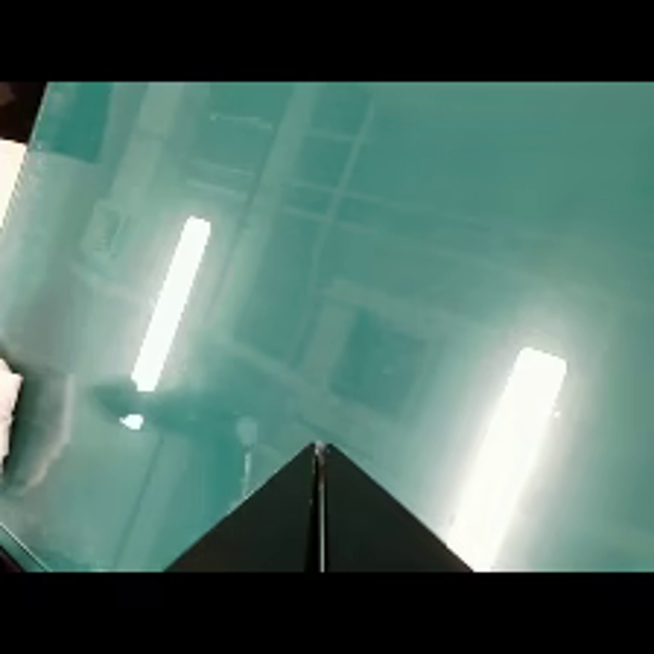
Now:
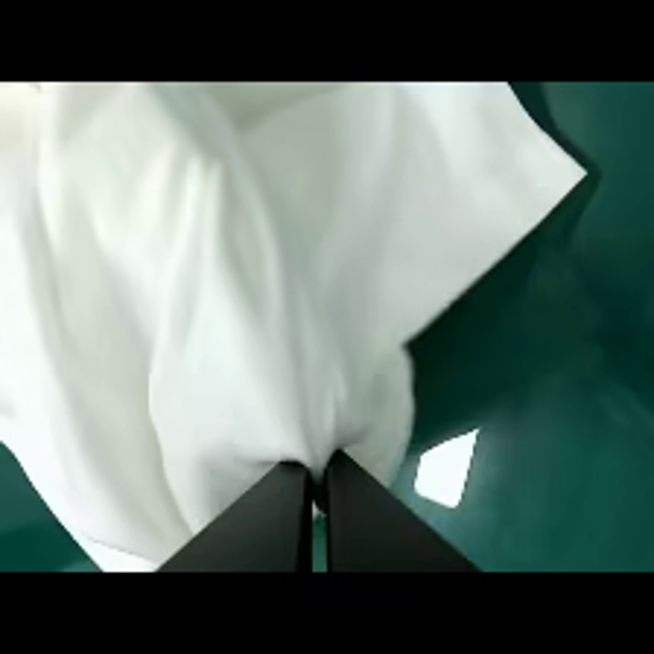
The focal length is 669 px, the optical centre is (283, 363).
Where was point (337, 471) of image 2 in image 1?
on the gripper
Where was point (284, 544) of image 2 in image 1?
on the gripper
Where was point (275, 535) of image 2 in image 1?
on the gripper
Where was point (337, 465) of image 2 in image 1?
on the gripper
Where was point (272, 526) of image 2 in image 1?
on the gripper
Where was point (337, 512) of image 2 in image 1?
on the gripper
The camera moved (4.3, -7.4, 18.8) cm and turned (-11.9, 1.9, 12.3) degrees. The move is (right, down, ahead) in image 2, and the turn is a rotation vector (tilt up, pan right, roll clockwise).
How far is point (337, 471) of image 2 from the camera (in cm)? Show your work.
In image 1: it moves with the camera, so can't triangulate
Depth by eye: about 14.7 cm
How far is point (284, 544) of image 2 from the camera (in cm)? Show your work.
In image 1: it moves with the camera, so can't triangulate
Depth by eye: about 11.1 cm
